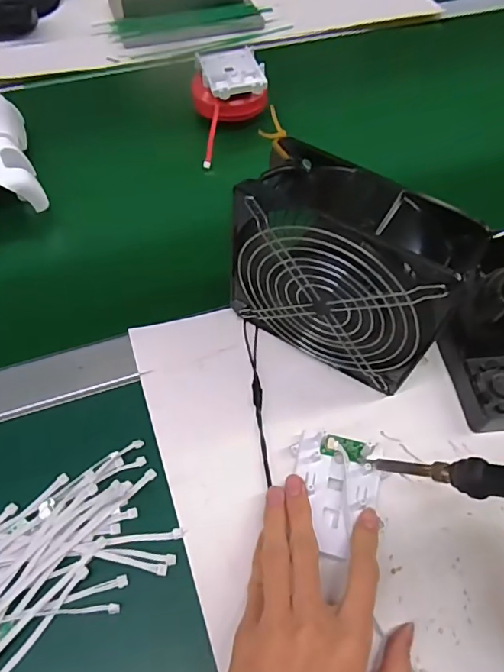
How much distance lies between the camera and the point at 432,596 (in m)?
0.318

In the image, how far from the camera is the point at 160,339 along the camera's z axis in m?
0.408

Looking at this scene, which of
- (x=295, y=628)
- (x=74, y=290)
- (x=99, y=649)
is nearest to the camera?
(x=295, y=628)

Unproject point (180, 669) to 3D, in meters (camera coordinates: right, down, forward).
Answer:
(-0.042, 0.197, 0.293)

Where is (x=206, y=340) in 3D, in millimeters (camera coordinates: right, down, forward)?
(-38, 4, 414)

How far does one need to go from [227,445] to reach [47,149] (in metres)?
0.376

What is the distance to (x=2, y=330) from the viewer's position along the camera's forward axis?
50.2 centimetres

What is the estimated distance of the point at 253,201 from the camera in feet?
1.006

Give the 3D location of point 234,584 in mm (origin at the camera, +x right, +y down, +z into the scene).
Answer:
(-11, 158, 316)

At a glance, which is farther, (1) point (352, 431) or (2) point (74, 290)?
(2) point (74, 290)

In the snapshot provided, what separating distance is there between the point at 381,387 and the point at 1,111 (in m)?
0.455

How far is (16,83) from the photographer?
0.590 meters

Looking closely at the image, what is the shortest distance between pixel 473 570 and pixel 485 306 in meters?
0.186

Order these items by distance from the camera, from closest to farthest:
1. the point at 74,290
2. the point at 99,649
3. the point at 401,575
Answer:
the point at 99,649 → the point at 401,575 → the point at 74,290

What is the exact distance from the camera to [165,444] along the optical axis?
1.196 ft

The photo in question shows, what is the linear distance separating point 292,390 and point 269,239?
0.433 ft

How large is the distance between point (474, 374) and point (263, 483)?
0.189 m

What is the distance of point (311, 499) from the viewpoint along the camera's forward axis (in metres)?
0.338

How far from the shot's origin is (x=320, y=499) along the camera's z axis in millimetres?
339

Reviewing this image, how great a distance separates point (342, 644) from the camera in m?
0.261

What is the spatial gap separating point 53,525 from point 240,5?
0.707 m

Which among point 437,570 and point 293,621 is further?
point 437,570

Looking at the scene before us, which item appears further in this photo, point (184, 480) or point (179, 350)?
point (179, 350)
